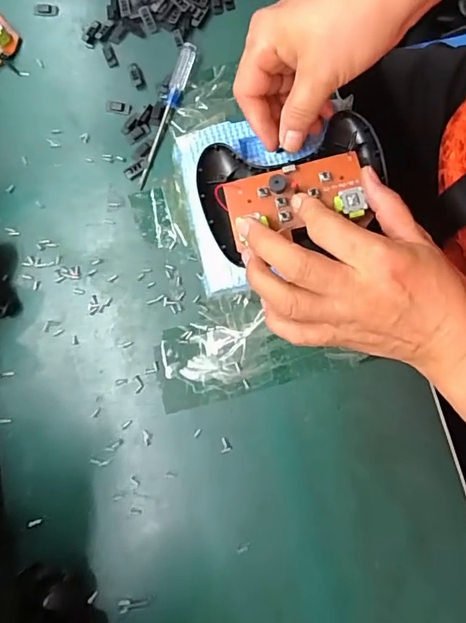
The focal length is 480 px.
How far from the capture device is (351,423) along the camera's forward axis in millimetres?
332

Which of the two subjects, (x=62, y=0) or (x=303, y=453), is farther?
(x=62, y=0)

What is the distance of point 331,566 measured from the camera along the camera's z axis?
337 mm

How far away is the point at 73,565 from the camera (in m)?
0.360

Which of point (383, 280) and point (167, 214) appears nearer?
point (383, 280)

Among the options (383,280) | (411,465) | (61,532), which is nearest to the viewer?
(383,280)

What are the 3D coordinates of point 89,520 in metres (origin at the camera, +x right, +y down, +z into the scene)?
(-0.087, 0.122, 0.362)

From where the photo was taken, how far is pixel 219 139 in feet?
1.086

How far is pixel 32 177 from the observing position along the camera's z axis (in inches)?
14.68

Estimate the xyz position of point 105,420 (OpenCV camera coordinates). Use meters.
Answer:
(-0.081, 0.062, 0.358)

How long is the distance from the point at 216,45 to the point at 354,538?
0.363m

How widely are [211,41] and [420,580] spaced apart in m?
0.400

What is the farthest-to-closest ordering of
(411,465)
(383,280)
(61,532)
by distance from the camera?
(61,532) > (411,465) > (383,280)

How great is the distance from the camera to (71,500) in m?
0.363

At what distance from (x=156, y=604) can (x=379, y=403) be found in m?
0.182

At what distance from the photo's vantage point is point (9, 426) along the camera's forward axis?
1.215ft

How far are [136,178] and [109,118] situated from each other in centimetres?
5.6

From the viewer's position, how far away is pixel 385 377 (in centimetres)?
32.4

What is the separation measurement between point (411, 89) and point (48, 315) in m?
0.380

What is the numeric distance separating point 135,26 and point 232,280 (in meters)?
0.226

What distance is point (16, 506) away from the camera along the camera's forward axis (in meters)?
0.366

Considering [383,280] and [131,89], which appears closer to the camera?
[383,280]

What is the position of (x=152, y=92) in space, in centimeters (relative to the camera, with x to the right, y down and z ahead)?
(-6.3, -17.7, 35.5)
